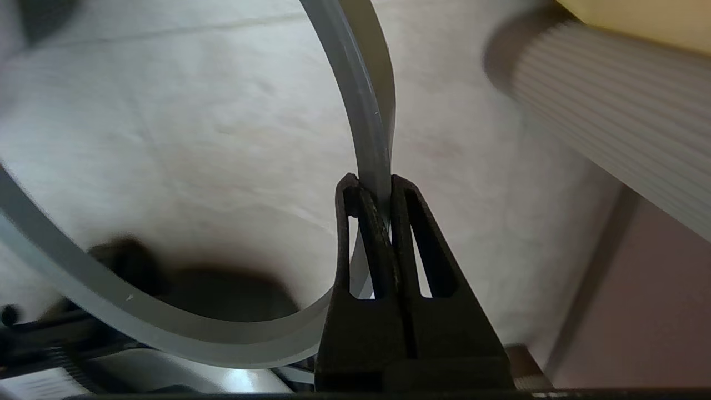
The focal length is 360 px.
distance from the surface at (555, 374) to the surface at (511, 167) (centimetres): 83
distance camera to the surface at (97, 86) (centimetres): 48
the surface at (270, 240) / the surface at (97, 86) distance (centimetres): 36
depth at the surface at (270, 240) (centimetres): 68
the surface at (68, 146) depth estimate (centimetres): 51
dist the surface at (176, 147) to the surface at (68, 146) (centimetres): 15
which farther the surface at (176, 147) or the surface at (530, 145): surface at (530, 145)
